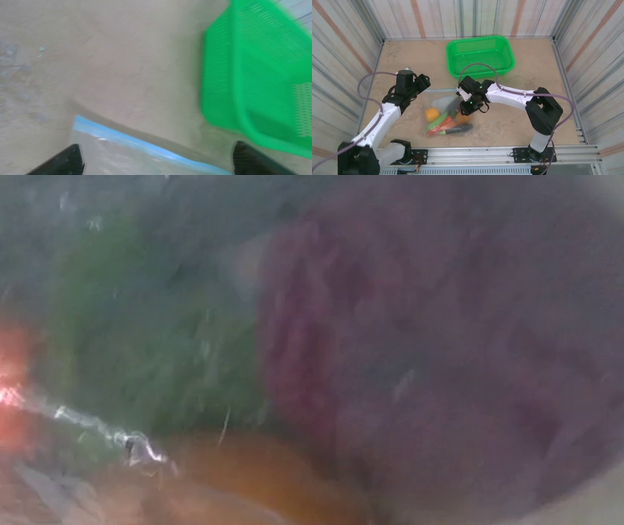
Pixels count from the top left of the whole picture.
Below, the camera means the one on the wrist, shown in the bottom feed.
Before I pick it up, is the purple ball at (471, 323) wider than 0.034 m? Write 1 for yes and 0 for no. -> 1
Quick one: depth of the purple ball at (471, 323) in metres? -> about 0.123 m
